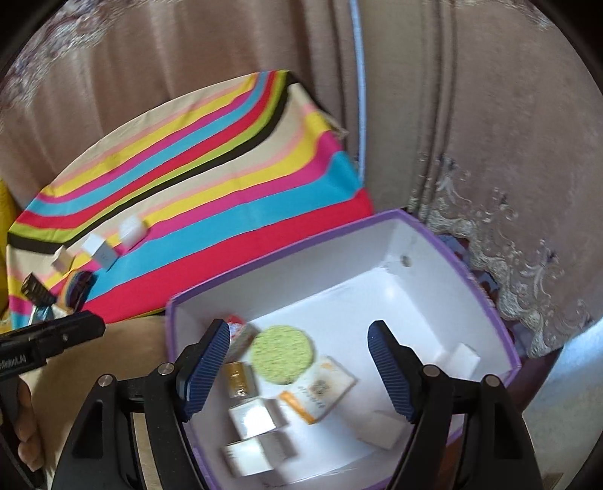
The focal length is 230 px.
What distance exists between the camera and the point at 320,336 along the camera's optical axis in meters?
0.29

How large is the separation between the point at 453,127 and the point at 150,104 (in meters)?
0.96

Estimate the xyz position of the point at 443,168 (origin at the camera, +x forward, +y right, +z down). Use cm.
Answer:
(69.7, 54.3, -33.7)

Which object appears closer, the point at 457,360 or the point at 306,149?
the point at 457,360

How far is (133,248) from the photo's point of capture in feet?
0.97

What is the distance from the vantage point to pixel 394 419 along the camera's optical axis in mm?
173

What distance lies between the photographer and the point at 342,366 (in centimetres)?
25.8

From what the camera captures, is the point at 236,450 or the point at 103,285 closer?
the point at 236,450

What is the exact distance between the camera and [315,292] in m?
0.32

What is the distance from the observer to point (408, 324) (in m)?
0.28

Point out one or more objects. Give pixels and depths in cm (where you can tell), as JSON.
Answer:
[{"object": "dark carton", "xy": [36, 292]}, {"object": "striped cloth", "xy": [211, 211], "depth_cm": 31.9}]

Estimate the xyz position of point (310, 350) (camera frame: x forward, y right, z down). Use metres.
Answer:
(0.266, 0.015, 0.111)

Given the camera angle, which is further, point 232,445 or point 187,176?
point 187,176

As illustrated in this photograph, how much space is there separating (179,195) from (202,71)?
0.43m

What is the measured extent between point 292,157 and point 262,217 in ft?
0.46

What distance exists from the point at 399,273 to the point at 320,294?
11.9 centimetres

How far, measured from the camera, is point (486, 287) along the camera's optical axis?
2.575 feet

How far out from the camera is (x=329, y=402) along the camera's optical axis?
0.21m
